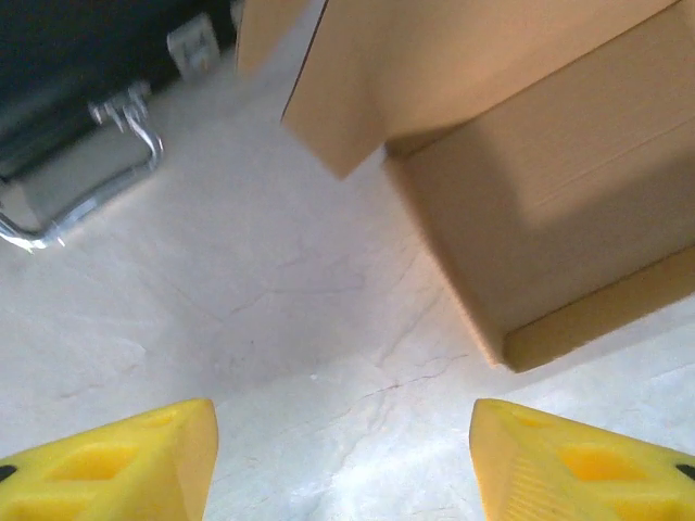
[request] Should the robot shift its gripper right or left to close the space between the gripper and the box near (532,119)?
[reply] Right
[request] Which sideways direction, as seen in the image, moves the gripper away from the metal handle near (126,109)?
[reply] Right
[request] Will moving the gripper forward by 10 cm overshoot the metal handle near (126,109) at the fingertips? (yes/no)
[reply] No
